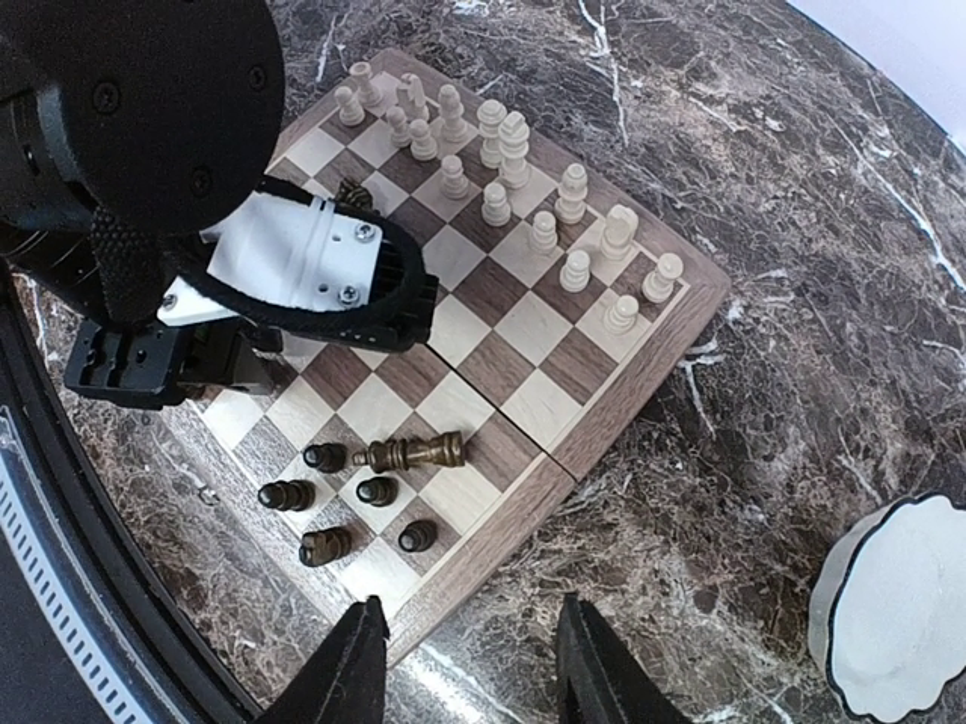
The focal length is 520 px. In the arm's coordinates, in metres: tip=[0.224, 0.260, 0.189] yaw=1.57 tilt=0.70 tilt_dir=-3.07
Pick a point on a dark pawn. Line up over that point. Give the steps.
Dark pawn: pixel (279, 496)
Spot straight below the gripper: (494, 547)
Offset right in the image ≈ -0.097 m
Offset up in the image ≈ 0.023 m
Image right, in the arm's axes = (cos(yaw), sin(yaw)) = (cos(1.57), sin(1.57)) = (0.001, 1.000)
Image up, in the arm's axes = (-sin(yaw), cos(yaw)) = (-1.000, 0.001)
Move = offset right * image right + offset up * image up = -0.097 * (0.001, 1.000) + 0.023 * (-1.000, 0.001) = (-0.023, -0.097) m
Goal = tip + move = (0.224, 0.260) + (-0.023, -0.097) = (0.201, 0.163) m
Length of the move = sqrt((-0.023)^2 + (-0.097)^2) = 0.100 m
Lined up before the move (within 0.02 m)? 0.100 >= 0.02, so no
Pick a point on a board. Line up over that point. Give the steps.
Board: pixel (521, 370)
Spot straight below the gripper: (494, 547)
Offset right in the image ≈ 0.016 m
Offset up in the image ≈ 0.088 m
Image right, in the arm's axes = (cos(yaw), sin(yaw)) = (cos(1.57), sin(1.57)) = (0.001, 1.000)
Image up, in the arm's axes = (-sin(yaw), cos(yaw)) = (-1.000, 0.001)
Move = offset right * image right + offset up * image up = 0.016 * (0.001, 1.000) + 0.088 * (-1.000, 0.001) = (-0.088, 0.016) m
Goal = tip + move = (0.224, 0.260) + (-0.088, 0.016) = (0.136, 0.276) m
Length of the move = sqrt((-0.088)^2 + 0.016^2) = 0.089 m
Lined up before the move (within 0.02 m)? 0.089 >= 0.02, so no
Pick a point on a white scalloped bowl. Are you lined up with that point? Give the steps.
White scalloped bowl: pixel (886, 622)
Spot straight below the gripper: (494, 547)
Offset right in the image ≈ 0.238 m
Offset up in the image ≈ -0.073 m
Image right, in the arm's axes = (cos(yaw), sin(yaw)) = (cos(1.57), sin(1.57)) = (0.001, 1.000)
Image up, in the arm's axes = (-sin(yaw), cos(yaw)) = (-1.000, 0.001)
Move = offset right * image right + offset up * image up = 0.238 * (0.001, 1.000) + (-0.073) * (-1.000, 0.001) = (0.073, 0.238) m
Goal = tip + move = (0.224, 0.260) + (0.073, 0.238) = (0.297, 0.498) m
Length of the move = sqrt(0.073^2 + 0.238^2) = 0.249 m
Lined up (within 0.02 m)? 0.249 >= 0.02, so no
